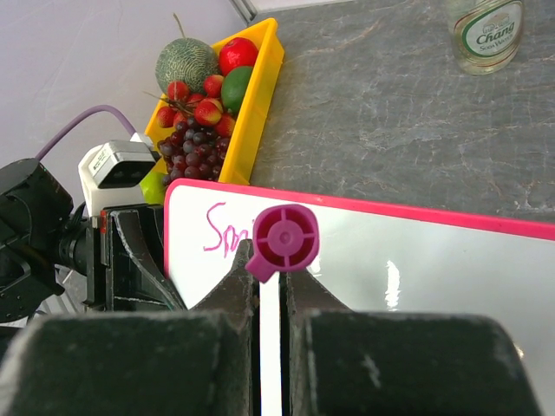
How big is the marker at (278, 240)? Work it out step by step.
Real size ≈ 1.9 cm
Endpoints: (253, 249), (318, 227)
Size in pixels = √((318 − 253)² + (249 − 227)²) = 69 px
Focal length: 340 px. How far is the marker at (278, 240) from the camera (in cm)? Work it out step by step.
Distance from the camera = focal length × real size / size in pixels = 340 × 1.9 / 69 = 9.4 cm
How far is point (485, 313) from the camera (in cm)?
13.6
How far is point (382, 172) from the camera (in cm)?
38.6
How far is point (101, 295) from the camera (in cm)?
29.6
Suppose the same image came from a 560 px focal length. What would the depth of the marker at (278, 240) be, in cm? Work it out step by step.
Distance from the camera = focal length × real size / size in pixels = 560 × 1.9 / 69 = 15.4 cm
